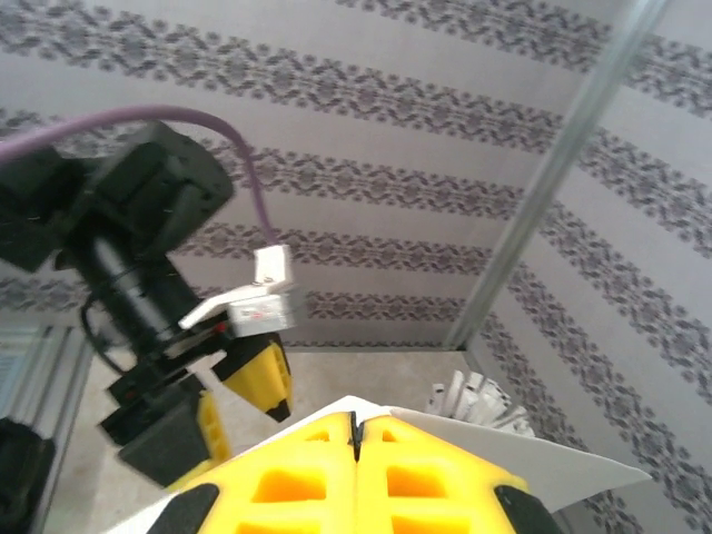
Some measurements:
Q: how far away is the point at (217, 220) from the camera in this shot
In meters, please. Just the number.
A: 0.680
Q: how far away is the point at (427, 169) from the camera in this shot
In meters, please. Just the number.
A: 0.714
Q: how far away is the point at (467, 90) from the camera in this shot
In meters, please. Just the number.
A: 0.645
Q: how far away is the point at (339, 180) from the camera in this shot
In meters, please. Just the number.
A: 0.689
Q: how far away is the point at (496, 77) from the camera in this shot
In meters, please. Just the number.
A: 0.642
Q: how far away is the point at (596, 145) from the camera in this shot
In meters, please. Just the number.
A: 0.697
